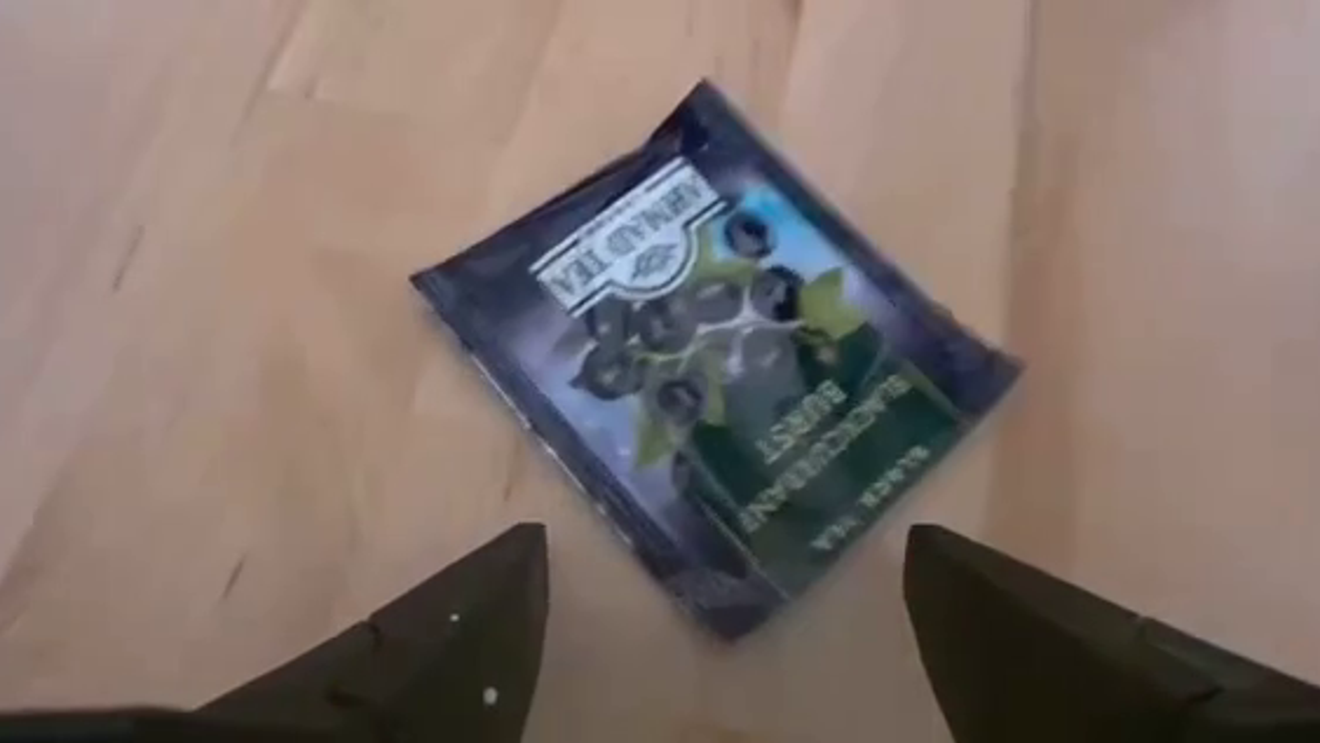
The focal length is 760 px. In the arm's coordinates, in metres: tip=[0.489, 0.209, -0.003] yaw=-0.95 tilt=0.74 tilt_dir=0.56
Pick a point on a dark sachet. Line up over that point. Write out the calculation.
Dark sachet: at (709, 446)
Spot straight below the gripper: (735, 559)
Gap right in the picture: about -0.004 m
Gap up in the picture: about 0.017 m
Picture right, in the arm's axes = (cos(yaw), sin(yaw)) = (cos(-0.95), sin(-0.95)) = (0.582, -0.813)
Picture up, in the arm's axes = (-sin(yaw), cos(yaw)) = (0.813, 0.582)
Move = gap right * picture right + gap up * picture up = -0.004 * (0.582, -0.813) + 0.017 * (0.813, 0.582) = (0.011, 0.013) m
New position = tip + move = (0.489, 0.209) + (0.011, 0.013) = (0.500, 0.222) m
Distance to move = sqrt(0.011^2 + 0.013^2) = 0.017 m
Lined up to begin with (within 0.02 m)? 0.017 < 0.02, so yes
